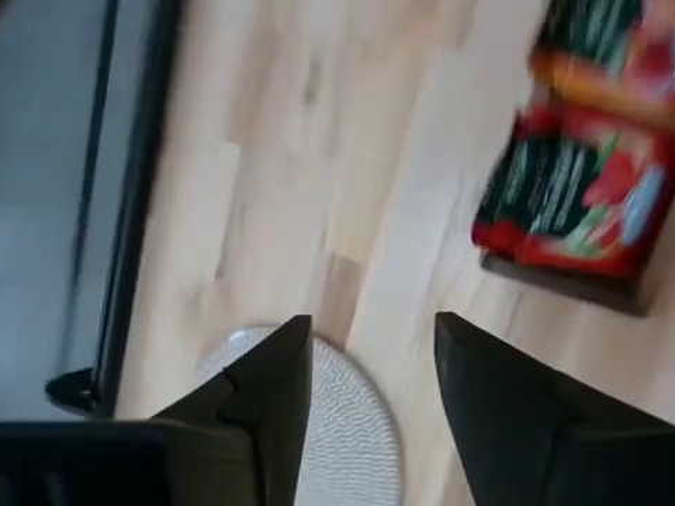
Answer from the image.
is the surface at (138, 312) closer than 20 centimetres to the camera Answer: nope
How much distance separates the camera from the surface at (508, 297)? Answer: 27.0 centimetres
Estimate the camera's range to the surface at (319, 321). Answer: 33.5 centimetres
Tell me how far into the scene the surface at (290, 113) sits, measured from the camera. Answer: 33.7 centimetres
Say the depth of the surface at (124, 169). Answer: 40.0 centimetres
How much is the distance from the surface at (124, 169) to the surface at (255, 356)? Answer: 37.5 centimetres
